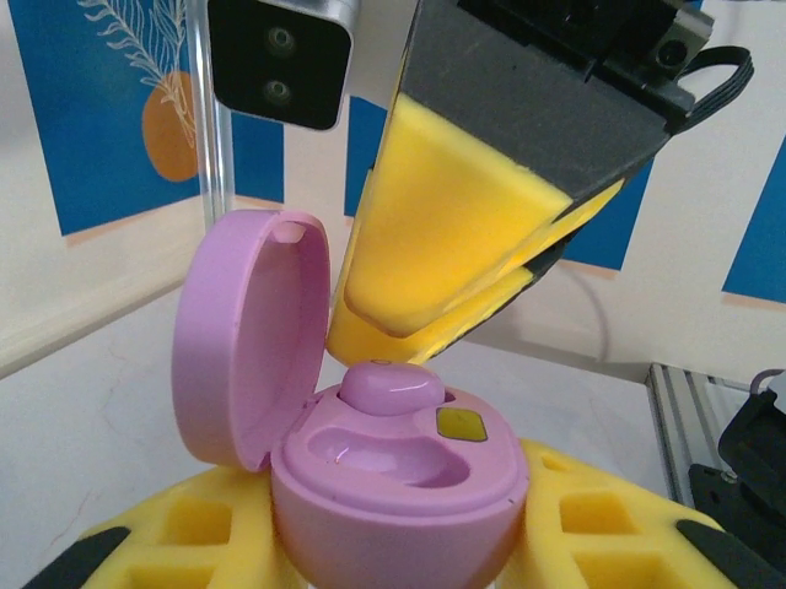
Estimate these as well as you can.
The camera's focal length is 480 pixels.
Q1. A curtain drawn across the picture starting from the left side would cover which first, the lid or the pink earbud at (377, 387)?
A1. the lid

Q2. If the robot clears objects from left to right in the image, which does it pick first, the lid or the pink earbud at (377, 387)?
A2. the lid

